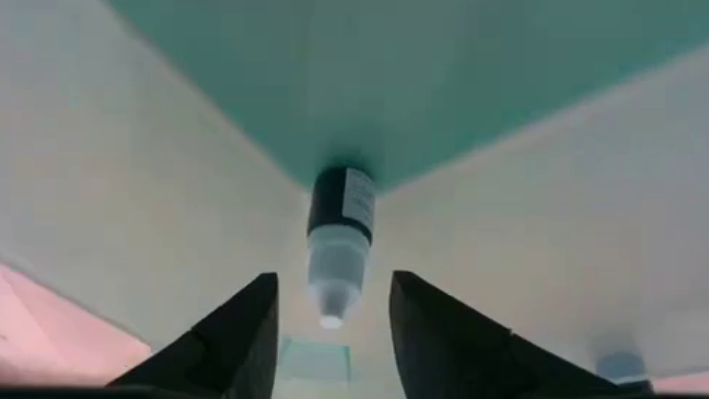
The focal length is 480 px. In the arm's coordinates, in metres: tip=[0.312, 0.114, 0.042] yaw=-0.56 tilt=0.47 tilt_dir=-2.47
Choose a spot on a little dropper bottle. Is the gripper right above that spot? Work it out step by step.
Little dropper bottle: at (338, 241)
Spot straight below the gripper: (347, 227)
Offset right in the picture ≈ -0.002 m
Offset up in the picture ≈ -0.002 m
Picture right, in the arm's axes = (cos(yaw), sin(yaw)) = (cos(-0.56), sin(-0.56)) = (0.847, -0.531)
Picture up, in the arm's axes = (-sin(yaw), cos(yaw)) = (0.531, 0.847)
Move = offset right * picture right + offset up * picture up = -0.002 * (0.847, -0.531) + (-0.002) * (0.531, 0.847) = (-0.003, -0.001) m
Target = tip + move = (0.312, 0.114) + (-0.003, -0.001) = (0.309, 0.113) m
Distance to move = sqrt((-0.003)^2 + (-0.001)^2) = 0.003 m
Lined up (within 0.02 m)? 0.003 < 0.02, so yes
